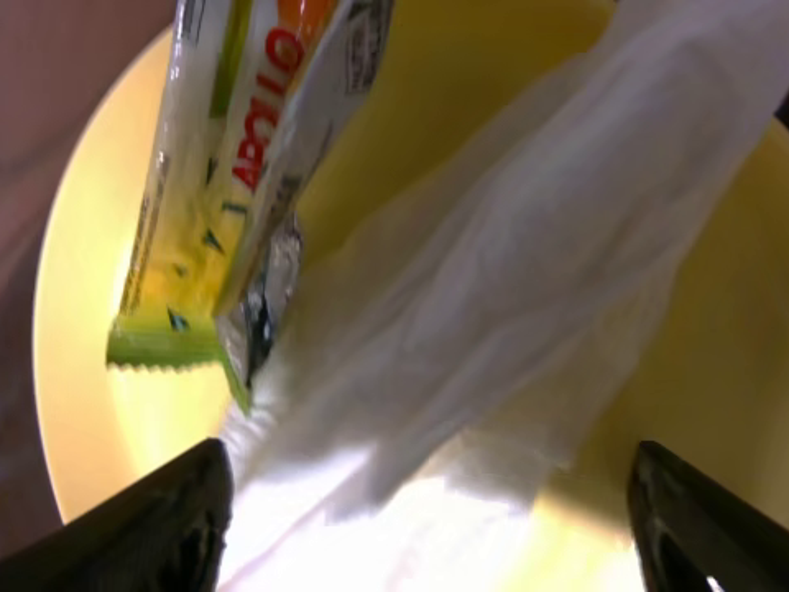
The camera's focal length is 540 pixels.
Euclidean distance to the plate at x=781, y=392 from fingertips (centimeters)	6.1
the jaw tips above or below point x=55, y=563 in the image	above
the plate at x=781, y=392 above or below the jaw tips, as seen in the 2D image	above
